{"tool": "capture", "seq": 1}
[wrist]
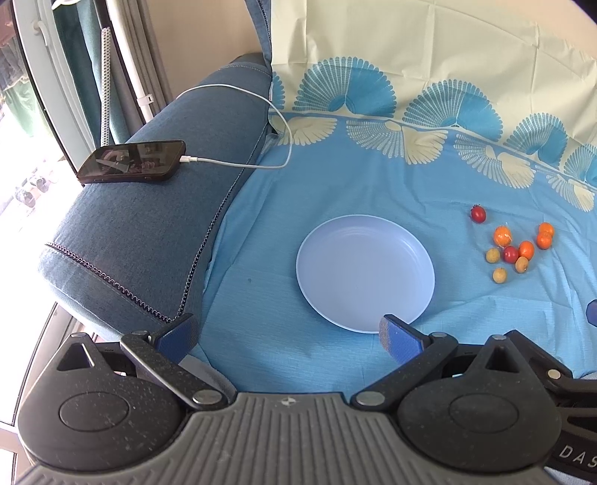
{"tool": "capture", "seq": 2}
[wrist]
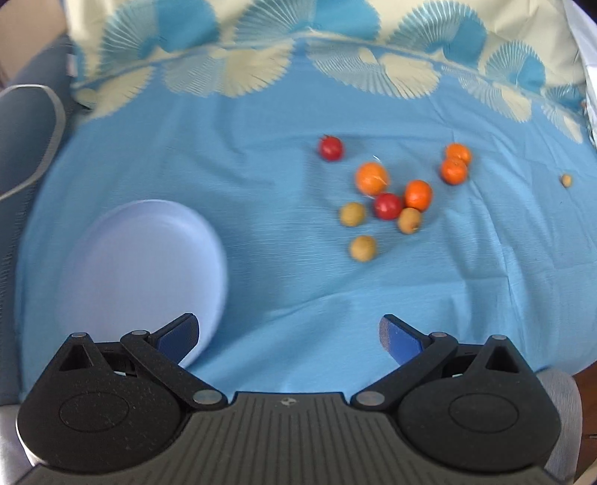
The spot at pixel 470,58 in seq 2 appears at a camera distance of 0.412 m.
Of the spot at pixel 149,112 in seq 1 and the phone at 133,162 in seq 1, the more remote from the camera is the spot at pixel 149,112 in seq 1.
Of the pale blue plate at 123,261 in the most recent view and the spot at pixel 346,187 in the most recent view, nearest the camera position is the pale blue plate at 123,261 in the most recent view.
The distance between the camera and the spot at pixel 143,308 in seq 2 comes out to 0.247 m.
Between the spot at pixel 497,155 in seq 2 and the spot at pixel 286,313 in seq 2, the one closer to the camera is the spot at pixel 286,313 in seq 2.
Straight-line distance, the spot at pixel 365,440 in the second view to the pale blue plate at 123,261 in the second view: 0.297 m.
